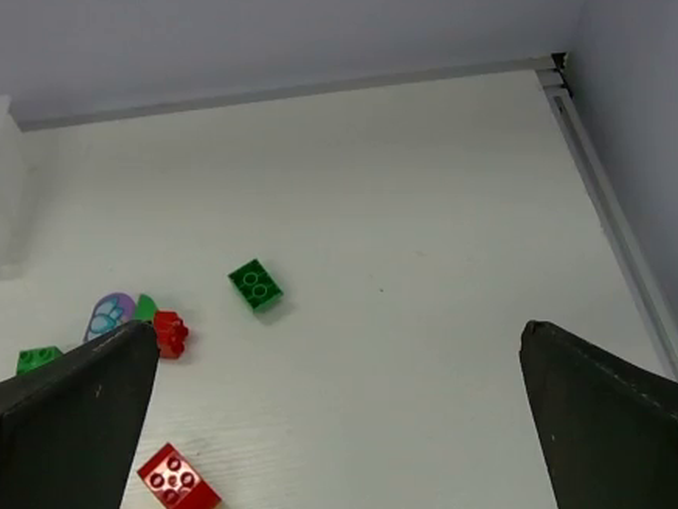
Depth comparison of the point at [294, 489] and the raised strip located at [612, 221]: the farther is the raised strip located at [612, 221].
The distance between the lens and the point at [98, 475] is 11.7 cm.
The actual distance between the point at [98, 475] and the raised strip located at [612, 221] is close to 58.7 cm.
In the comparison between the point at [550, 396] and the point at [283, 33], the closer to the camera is the point at [550, 396].
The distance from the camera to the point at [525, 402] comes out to 49.5 cm.
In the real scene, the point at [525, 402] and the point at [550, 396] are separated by 39.2 cm, point to point.
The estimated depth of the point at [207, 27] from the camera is 66.1 cm.
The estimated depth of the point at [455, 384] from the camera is 50.7 cm.
